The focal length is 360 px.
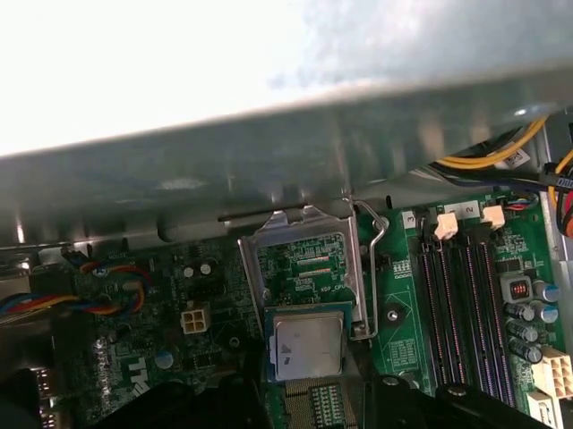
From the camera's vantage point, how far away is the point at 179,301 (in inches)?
6.31

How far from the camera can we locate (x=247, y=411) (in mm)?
88

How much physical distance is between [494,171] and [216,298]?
0.458 ft

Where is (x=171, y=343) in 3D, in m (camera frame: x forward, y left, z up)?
(0.161, 0.053, -0.057)

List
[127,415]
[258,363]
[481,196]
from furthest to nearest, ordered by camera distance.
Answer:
[481,196] → [258,363] → [127,415]

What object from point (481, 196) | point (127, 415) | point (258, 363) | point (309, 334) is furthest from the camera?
point (481, 196)

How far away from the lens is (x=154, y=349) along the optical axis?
0.527 ft

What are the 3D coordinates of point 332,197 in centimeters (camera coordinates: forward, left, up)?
(13.3, -1.7, 0.8)

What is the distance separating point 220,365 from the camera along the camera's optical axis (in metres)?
0.161

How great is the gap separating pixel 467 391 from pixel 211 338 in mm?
106

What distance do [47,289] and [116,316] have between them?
30mm

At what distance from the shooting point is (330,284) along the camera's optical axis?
0.537 feet

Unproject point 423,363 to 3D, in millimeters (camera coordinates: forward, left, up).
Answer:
(164, -64, -67)

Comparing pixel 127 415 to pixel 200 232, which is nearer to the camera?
pixel 127 415

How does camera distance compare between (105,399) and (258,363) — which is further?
(105,399)

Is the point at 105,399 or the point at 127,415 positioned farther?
the point at 105,399

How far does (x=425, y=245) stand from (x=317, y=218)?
0.170ft

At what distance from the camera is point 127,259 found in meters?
0.161

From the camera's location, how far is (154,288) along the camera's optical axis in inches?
6.32

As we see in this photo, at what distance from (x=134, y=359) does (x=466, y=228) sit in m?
0.161

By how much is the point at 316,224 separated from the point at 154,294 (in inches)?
3.20

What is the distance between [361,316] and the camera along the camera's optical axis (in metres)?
0.156

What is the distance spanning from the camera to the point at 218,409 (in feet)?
0.301
